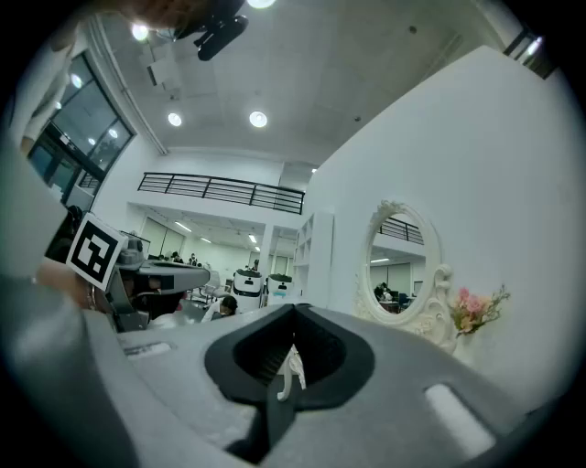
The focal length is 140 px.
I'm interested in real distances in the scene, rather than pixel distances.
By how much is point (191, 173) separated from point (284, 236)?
4.095 metres

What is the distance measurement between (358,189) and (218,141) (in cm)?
545.6

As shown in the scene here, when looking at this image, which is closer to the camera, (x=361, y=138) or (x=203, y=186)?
(x=361, y=138)

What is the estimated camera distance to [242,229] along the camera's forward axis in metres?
4.684

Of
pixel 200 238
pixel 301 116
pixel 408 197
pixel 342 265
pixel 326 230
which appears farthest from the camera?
pixel 200 238

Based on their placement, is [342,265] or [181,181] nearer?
[342,265]

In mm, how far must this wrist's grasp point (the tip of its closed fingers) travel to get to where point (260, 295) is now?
2940

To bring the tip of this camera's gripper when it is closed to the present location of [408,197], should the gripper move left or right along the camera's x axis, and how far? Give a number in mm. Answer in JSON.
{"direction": "right", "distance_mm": 662}

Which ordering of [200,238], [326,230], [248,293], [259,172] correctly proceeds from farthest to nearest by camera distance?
[200,238] > [259,172] > [248,293] > [326,230]

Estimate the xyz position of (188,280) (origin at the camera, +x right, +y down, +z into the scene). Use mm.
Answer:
(-146, 65, 159)

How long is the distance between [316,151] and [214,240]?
18.583ft

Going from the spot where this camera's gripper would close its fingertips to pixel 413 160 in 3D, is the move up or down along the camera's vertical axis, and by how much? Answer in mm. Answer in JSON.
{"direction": "up", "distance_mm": 485}

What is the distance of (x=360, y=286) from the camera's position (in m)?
0.865

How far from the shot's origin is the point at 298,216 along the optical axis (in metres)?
4.106

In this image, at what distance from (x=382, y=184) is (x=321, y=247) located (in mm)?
899

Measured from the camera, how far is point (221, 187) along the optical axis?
13.366ft

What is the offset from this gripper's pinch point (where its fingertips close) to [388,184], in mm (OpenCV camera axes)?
(671, -398, 714)

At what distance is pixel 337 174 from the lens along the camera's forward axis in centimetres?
186.7

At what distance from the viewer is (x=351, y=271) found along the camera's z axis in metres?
1.107

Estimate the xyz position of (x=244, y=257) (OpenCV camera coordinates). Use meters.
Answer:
(-2.081, 1.024, 5.689)

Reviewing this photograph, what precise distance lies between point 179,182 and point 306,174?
459.2cm

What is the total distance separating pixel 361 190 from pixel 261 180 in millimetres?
3978

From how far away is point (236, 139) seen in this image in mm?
4197

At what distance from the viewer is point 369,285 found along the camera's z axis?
81.8cm

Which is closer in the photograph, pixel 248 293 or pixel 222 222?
pixel 248 293

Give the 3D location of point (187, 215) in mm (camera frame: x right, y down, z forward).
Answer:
(-3496, -603, 3872)

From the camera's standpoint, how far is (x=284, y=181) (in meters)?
4.698
